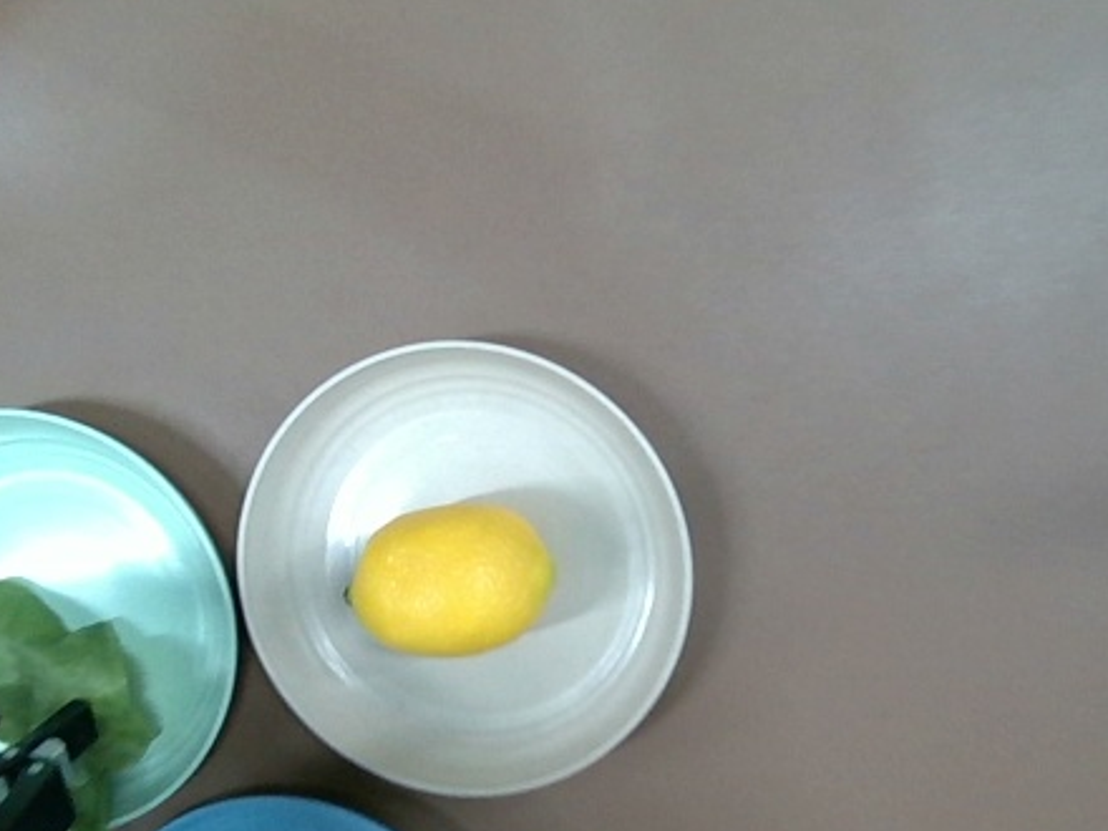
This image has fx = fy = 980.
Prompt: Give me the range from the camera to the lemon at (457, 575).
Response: ~38.2 cm.

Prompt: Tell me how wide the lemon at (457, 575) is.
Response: ~8.2 cm.

